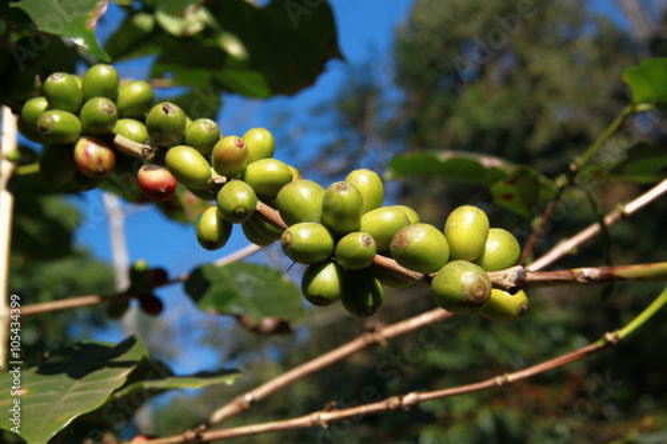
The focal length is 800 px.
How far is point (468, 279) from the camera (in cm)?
19.3
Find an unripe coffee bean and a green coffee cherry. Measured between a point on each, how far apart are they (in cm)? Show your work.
Unripe coffee bean: at (420, 248), depth: about 19.9 cm
Green coffee cherry: at (460, 287), depth: about 19.2 cm
Difference across the image: about 1.3 cm
Depth difference = 19.9 - 19.2 = 0.7 cm
Distance = sqrt(difference across the image^2 + depth difference^2) = sqrt(1.3^2 + 0.7^2) = 1.5 cm
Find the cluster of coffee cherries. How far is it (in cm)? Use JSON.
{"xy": [275, 184], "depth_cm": 22.8}
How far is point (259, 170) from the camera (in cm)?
22.8
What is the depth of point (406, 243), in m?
0.201
